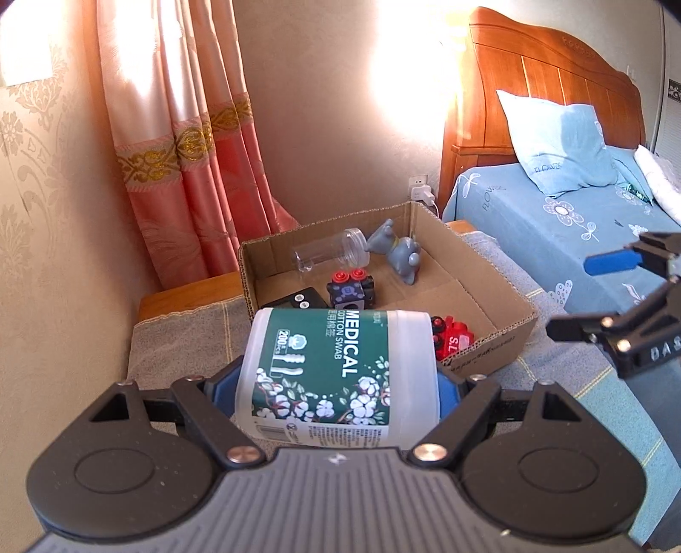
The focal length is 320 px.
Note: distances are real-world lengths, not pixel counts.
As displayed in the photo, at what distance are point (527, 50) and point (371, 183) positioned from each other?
0.896m

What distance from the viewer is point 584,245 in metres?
0.648

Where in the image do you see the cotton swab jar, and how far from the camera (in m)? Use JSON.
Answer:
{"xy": [339, 374], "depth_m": 0.117}

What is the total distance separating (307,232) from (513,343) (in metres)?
0.275

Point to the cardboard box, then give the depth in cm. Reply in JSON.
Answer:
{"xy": [490, 345], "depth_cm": 24.0}

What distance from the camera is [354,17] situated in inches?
29.35

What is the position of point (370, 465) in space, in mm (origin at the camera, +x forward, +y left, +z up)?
(56, -7, -36)

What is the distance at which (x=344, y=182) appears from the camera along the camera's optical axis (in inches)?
44.16

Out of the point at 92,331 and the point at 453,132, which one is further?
the point at 453,132

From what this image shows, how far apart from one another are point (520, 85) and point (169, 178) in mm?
1213

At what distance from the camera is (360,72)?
88.0 cm

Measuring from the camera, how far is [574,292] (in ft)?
2.043

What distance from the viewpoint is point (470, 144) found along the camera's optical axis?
0.945 metres

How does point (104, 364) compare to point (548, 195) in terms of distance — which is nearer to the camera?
point (104, 364)

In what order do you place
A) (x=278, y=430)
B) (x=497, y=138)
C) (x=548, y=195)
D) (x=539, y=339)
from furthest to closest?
(x=497, y=138) > (x=548, y=195) > (x=539, y=339) > (x=278, y=430)

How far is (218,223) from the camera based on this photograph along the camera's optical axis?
488 mm

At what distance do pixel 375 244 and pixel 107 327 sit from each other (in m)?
0.351

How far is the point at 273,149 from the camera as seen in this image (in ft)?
3.128

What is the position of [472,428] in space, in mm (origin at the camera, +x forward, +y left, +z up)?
(68, -33, -35)
